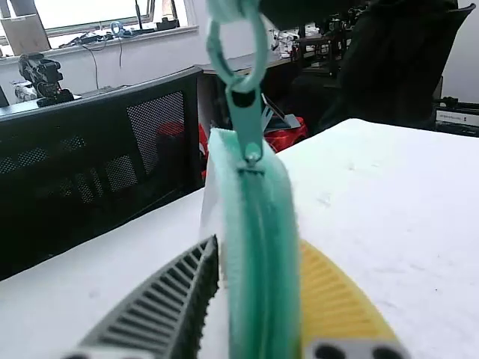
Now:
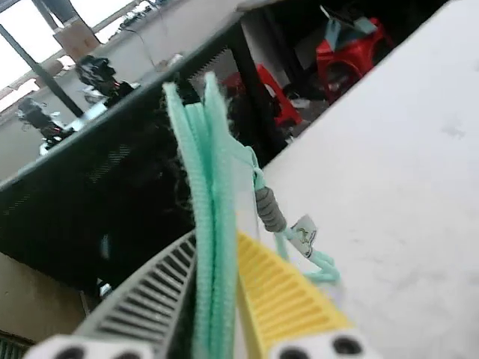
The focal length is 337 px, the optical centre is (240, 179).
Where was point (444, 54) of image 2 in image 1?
[334, 151]
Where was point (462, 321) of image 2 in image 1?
hidden
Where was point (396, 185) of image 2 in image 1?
hidden
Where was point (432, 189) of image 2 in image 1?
[298, 235]
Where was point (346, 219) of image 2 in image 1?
hidden
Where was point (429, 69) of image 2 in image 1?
[321, 159]
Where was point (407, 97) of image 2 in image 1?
[301, 173]
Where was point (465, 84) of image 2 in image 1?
[340, 174]
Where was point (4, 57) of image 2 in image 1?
out of view
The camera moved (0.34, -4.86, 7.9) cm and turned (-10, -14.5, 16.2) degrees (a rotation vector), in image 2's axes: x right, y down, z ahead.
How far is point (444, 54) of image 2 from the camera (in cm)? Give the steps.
In image 1: (334, 151)
Lens distortion: small
Corrected for the turn = (334, 151) rotated by (10, 14.5, -16.2) degrees = (417, 41)
Disparity in x = 417 - 444 = -27 px
Pixels from centre = 417 - 240 = 177 px
Depth = (focal length * move right - pixels from centre * move ahead) / disparity = (337 * 0.34 - 177 * 7.9) / (-27) = (114.58 - 1398.3) / (-27) = -1283.72 / (-27) = 47.5 cm
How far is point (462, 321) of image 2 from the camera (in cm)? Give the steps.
In image 1: hidden, so can't triangulate
Depth: about 23.0 cm
